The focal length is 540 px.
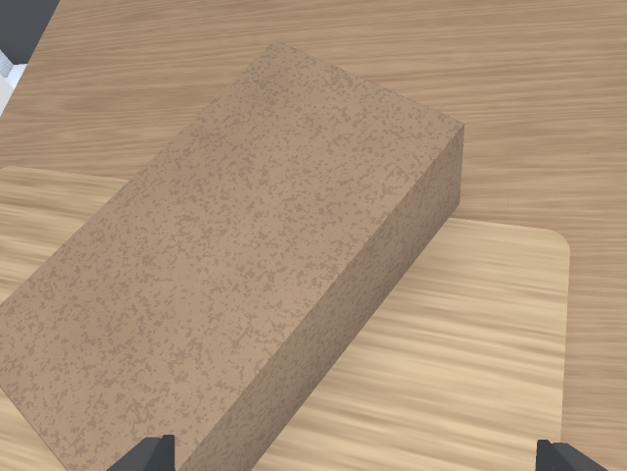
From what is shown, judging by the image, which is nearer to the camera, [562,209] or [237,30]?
[562,209]

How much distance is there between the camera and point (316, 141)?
0.31m

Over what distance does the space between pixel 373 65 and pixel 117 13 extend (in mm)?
290

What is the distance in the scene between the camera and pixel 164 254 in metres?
0.29

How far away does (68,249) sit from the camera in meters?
0.31

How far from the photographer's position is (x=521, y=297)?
1.068 ft

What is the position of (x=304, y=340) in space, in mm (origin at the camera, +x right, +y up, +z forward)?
(-5, -53, 272)

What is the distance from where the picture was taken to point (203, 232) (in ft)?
0.96

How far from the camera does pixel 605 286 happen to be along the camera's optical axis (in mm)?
321

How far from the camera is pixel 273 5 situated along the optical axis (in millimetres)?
514

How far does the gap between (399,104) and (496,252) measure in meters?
0.11

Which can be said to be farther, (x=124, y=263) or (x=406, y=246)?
(x=406, y=246)

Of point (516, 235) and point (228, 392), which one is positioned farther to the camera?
point (516, 235)

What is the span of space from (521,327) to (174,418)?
7.91 inches

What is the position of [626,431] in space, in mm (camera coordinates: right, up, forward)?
(163, -102, 281)

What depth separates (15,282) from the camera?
0.41 metres

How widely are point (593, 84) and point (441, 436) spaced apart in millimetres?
277
